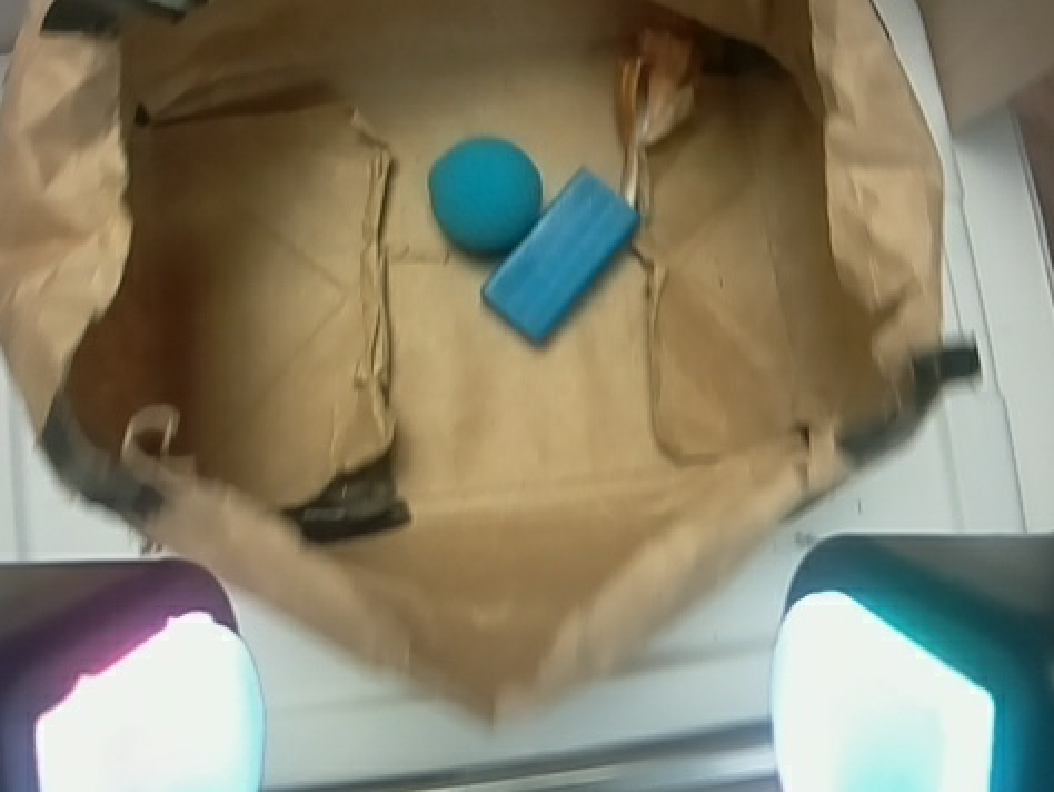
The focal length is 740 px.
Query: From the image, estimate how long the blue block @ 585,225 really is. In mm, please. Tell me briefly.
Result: I make the blue block @ 585,225 about 63 mm.
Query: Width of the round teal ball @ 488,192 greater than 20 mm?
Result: Yes.
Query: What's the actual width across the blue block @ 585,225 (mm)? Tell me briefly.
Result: Close to 30 mm.
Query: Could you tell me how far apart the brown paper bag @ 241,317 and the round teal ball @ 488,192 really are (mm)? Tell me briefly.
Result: Roughly 104 mm in a straight line.
